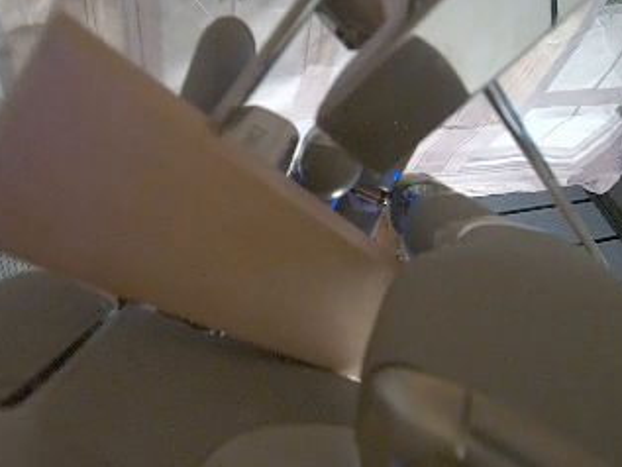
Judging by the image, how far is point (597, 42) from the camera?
2.018 ft

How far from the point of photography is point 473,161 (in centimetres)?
81.6

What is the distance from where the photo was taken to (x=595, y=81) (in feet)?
2.23

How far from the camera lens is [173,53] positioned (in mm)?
472

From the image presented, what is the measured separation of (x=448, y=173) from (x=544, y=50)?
0.895ft

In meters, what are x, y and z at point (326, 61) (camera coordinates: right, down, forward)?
(0.016, -0.182, 0.507)

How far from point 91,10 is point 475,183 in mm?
731

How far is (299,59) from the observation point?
1.632 ft

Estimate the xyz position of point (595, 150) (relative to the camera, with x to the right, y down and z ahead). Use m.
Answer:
(0.517, -0.141, 0.848)

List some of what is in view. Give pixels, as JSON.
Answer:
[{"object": "wooden stick", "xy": [173, 224]}]

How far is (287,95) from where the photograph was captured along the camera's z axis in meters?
0.54

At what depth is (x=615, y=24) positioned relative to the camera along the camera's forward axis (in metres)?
0.60

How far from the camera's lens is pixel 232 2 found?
447mm
